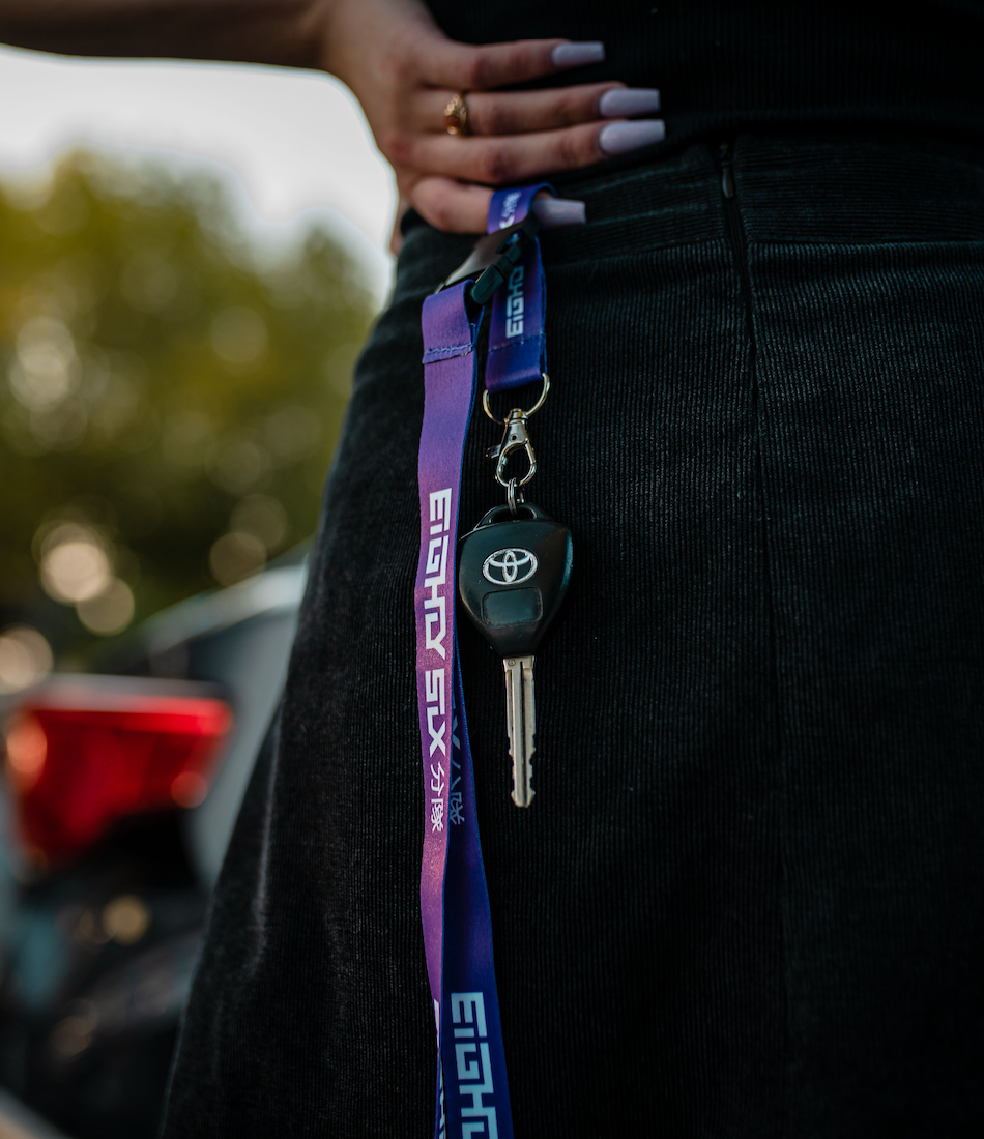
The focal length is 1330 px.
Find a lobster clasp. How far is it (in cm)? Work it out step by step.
Location: (514, 445)
Edges: (507, 486), (517, 408)
Size in pixels = sqrt((517 - 507)**2 + (486 - 408)**2) = 79 px
True size ~ 2.5 cm
Distance from the camera = focal length * true size / size in pixels = 1330 * 2.5 / 79 = 42.1 cm
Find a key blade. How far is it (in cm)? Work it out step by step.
Location: (521, 725)
Edges: (518, 656), (523, 806)
Size in pixels = sqrt((523 - 518)**2 + (806 - 656)**2) = 150 px
True size ~ 4.4 cm
Distance from the camera = focal length * true size / size in pixels = 1330 * 4.4 / 150 = 39.0 cm
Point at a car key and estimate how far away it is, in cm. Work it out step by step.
Location: (515, 610)
Edges: (517, 509), (519, 806)
Size in pixels = sqrt((519 - 517)**2 + (806 - 509)**2) = 297 px
True size ~ 8.8 cm
Distance from the camera = focal length * true size / size in pixels = 1330 * 8.8 / 297 = 39.4 cm
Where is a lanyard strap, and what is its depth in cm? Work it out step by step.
Location: (517, 300)
Edges: (515, 385), (519, 186)
Size in pixels = sqrt((519 - 515)**2 + (385 - 186)**2) = 199 px
True size ~ 6.5 cm
Distance from the camera = focal length * true size / size in pixels = 1330 * 6.5 / 199 = 43.4 cm
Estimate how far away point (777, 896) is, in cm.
36.2
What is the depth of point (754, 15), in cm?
42.8
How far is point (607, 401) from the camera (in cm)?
40.9
